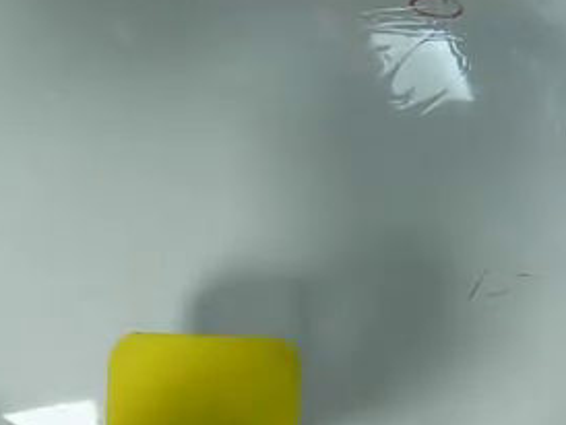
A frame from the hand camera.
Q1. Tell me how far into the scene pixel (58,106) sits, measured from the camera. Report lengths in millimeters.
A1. 181 millimeters

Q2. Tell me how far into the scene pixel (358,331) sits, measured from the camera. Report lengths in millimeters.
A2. 179 millimeters

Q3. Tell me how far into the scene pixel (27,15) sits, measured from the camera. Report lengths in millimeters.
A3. 192 millimeters

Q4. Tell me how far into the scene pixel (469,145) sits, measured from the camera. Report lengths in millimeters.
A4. 213 millimeters

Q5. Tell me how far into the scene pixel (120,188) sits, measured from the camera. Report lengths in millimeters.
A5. 176 millimeters

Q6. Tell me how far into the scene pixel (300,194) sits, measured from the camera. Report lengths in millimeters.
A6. 189 millimeters

